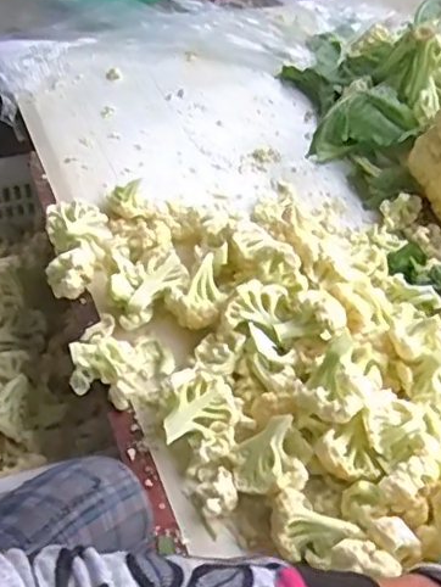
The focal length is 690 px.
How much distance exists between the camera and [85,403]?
78.1 centimetres

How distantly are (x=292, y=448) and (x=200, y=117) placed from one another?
51.6 cm

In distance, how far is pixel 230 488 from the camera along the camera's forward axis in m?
0.571

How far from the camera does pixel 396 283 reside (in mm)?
719

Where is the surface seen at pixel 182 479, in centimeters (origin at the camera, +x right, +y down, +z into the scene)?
(-3.2, 15.4, 58.4)

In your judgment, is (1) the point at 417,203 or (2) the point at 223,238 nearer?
(2) the point at 223,238

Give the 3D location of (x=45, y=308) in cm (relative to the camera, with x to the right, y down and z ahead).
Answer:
(-21.4, 1.8, 83.5)

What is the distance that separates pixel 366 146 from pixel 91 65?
42.6 cm

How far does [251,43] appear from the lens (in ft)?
3.382

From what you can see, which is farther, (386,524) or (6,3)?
(6,3)

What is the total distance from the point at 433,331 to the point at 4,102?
2.057 ft

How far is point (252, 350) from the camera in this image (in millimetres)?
634

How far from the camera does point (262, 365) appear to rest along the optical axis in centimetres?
61.8

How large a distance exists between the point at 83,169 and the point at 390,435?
489mm

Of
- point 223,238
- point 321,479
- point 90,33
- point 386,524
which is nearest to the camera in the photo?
point 386,524

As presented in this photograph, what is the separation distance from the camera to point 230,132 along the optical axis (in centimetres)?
91.3

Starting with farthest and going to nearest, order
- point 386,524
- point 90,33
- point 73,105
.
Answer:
point 90,33
point 73,105
point 386,524

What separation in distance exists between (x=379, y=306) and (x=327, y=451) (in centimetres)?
17.8

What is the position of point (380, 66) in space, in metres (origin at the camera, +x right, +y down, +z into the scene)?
(0.206, -0.292, 0.875)

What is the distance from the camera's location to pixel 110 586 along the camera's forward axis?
0.975 ft

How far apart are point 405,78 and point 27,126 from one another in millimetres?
482

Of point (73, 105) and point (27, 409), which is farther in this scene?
point (73, 105)

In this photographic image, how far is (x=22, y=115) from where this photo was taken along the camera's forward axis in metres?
0.897
